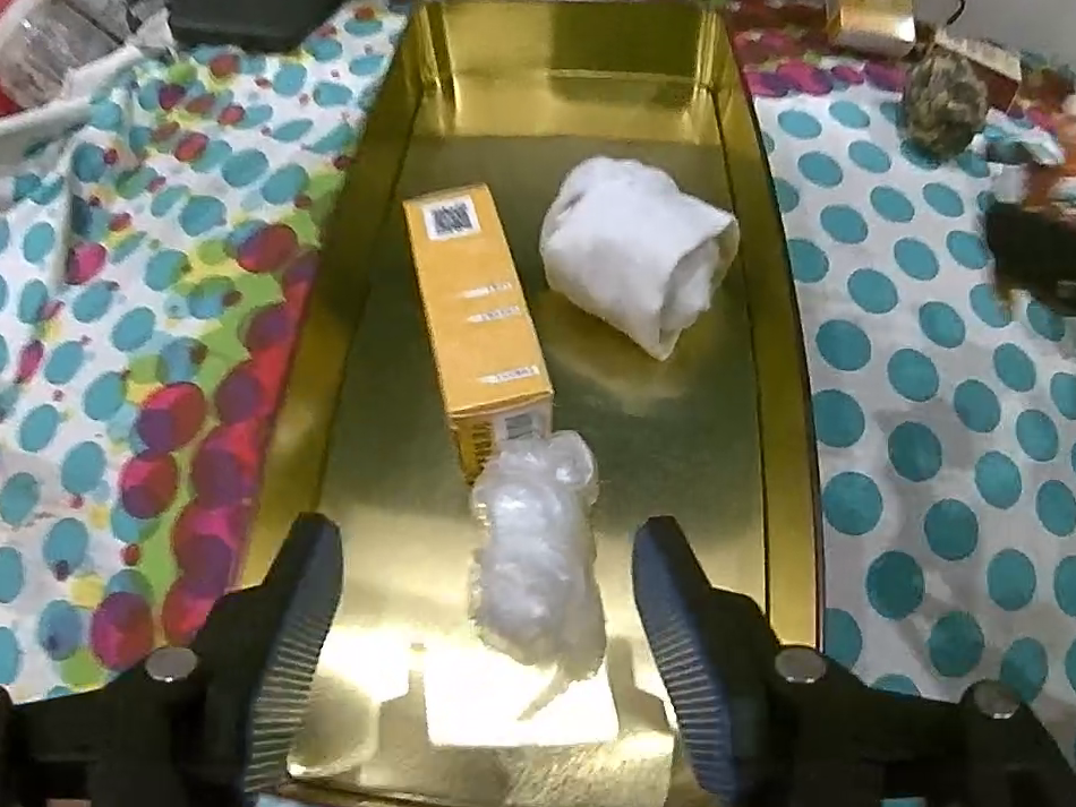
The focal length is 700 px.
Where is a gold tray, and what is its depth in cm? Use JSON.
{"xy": [498, 94], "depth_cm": 34.1}
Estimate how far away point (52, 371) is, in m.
0.278
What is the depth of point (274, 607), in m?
0.089
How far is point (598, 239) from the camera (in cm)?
22.6
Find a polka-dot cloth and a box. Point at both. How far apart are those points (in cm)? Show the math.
Polka-dot cloth: at (996, 533), depth ≈ 20.0 cm
Box: at (486, 350), depth ≈ 19.8 cm
Difference in the image plane ≈ 20.2 cm
Depth difference = 20.0 - 19.8 = 0.2 cm
Total distance = √(difference in the image plane² + depth difference²) = √(20.2² + 0.2²) = 20.2 cm
